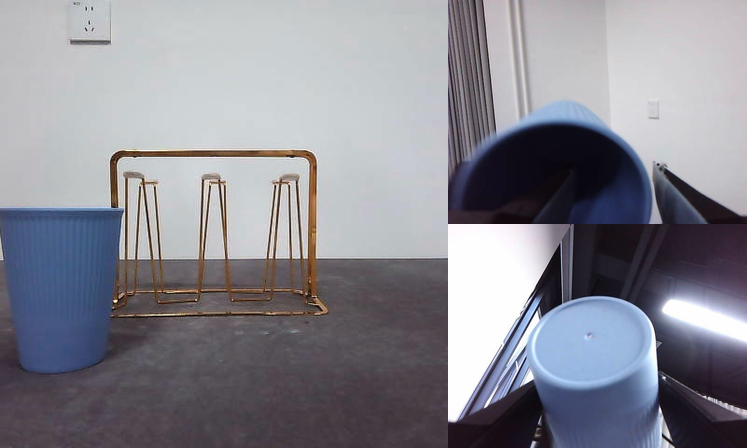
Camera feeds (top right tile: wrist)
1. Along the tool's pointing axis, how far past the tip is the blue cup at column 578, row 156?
5.0 centimeters.
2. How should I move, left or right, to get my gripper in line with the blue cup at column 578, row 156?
Left.
